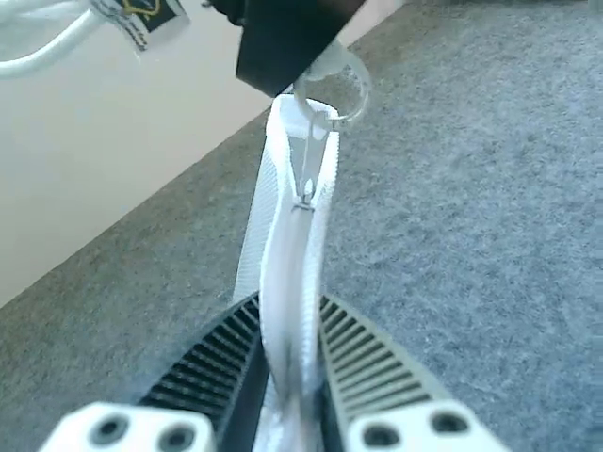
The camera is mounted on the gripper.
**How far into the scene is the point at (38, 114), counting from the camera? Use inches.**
17.1

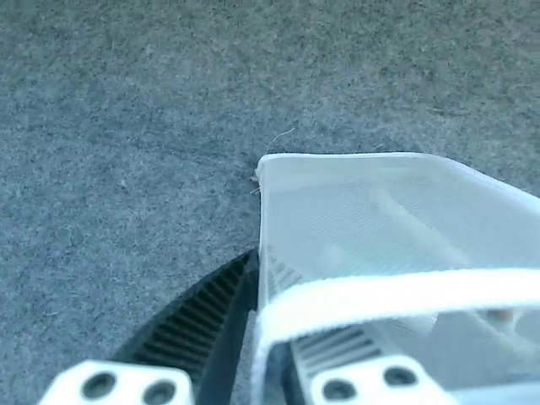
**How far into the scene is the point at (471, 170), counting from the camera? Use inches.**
10.6

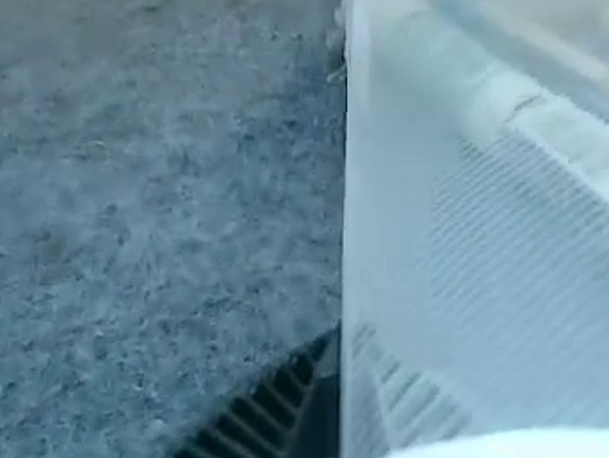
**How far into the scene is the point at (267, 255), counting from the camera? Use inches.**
9.0

